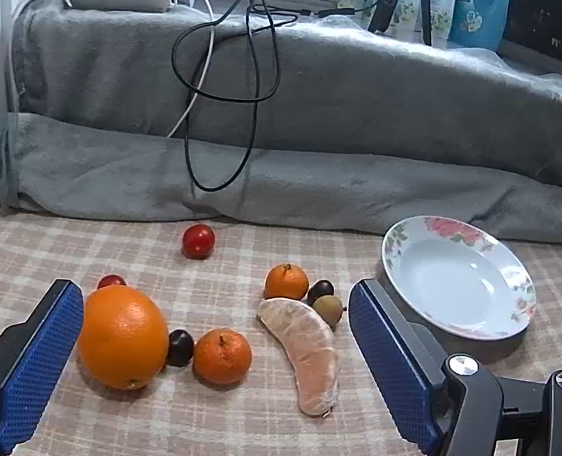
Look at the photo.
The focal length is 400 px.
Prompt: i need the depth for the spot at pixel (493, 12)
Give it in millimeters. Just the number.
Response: 642

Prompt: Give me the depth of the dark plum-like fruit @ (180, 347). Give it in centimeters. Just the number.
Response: 28.0

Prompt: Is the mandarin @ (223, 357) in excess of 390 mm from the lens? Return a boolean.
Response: false

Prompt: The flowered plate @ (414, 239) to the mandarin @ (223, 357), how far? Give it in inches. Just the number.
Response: 10.1

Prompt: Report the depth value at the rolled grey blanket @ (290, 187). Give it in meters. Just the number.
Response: 0.421

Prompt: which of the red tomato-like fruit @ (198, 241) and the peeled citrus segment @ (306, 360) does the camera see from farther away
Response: red tomato-like fruit

